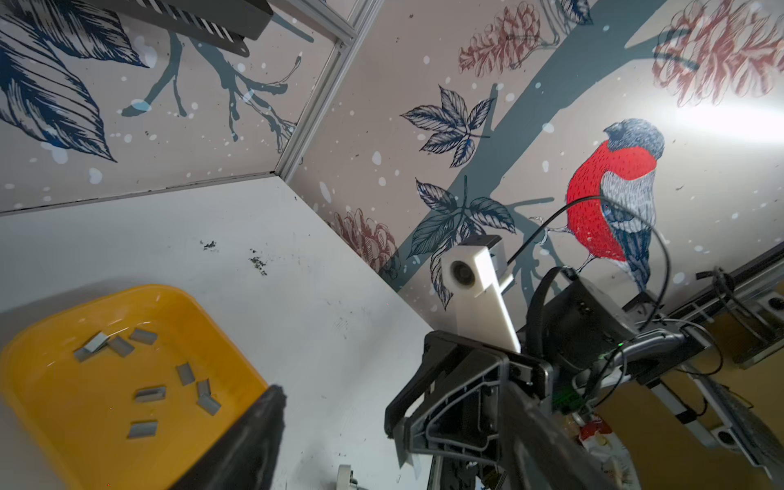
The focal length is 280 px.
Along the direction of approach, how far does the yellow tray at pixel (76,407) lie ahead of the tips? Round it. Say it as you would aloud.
Thirteen centimetres
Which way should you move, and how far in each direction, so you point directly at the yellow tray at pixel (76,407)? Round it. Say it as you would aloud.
Left by thirty-three centimetres, then down by nineteen centimetres
